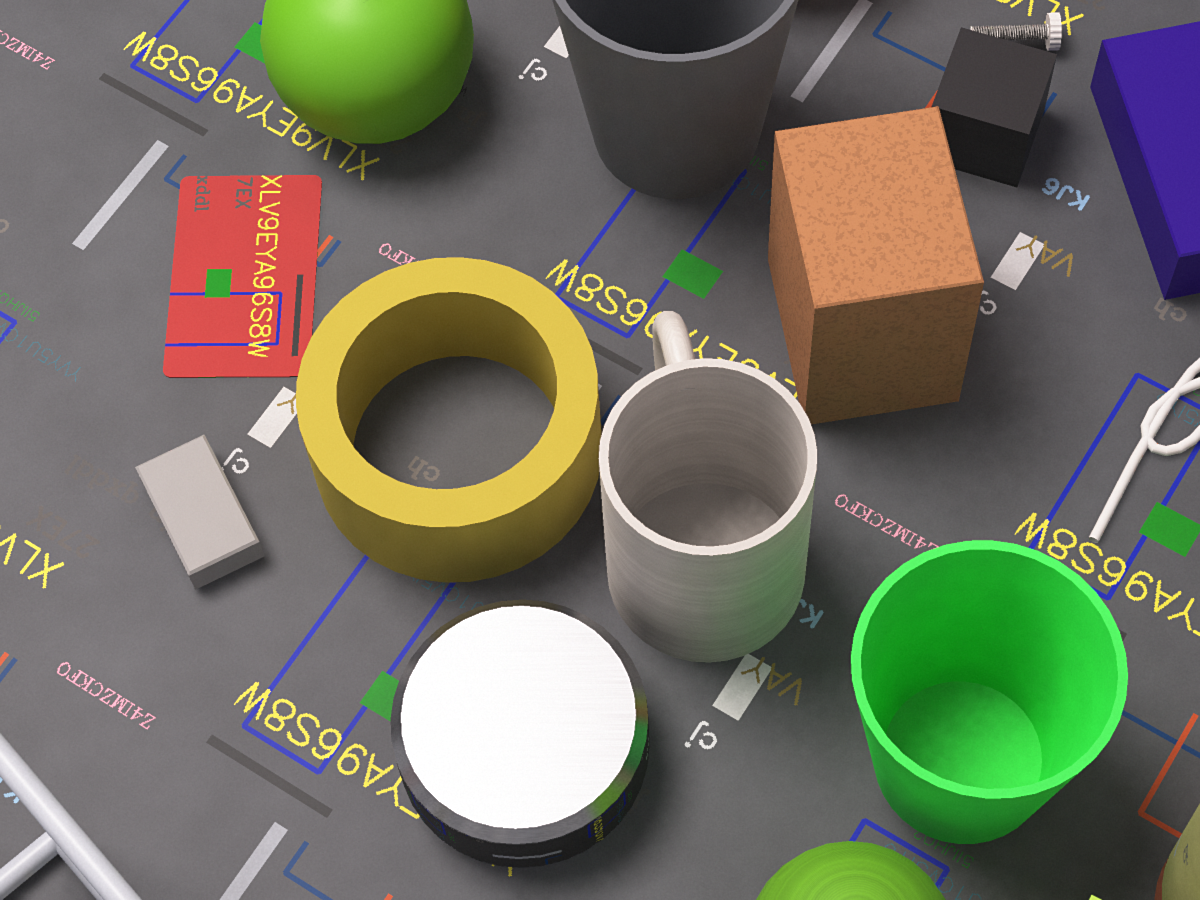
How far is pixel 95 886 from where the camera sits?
2.437 ft

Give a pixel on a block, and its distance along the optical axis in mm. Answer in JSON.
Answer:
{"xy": [993, 104], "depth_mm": 930}

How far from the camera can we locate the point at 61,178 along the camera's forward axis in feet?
3.19

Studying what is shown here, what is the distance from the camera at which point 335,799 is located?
86.2 centimetres

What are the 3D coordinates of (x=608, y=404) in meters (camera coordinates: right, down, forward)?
(0.003, -0.016, 0.923)

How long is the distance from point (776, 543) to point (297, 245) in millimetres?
250

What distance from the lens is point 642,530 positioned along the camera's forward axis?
79.9 cm

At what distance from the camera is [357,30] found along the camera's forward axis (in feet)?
3.00

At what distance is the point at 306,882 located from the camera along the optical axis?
849 millimetres

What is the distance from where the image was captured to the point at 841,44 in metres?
0.99

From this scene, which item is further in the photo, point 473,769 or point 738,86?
point 738,86

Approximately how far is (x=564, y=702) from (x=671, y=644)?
0.169 feet

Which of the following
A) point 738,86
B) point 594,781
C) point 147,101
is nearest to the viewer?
point 594,781

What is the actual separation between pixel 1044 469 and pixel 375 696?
9.83 inches

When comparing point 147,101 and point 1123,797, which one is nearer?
point 1123,797

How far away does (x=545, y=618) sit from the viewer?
850mm

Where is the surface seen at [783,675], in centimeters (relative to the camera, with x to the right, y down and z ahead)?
(6.3, 7.7, 87.6)

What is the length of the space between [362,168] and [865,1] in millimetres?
207
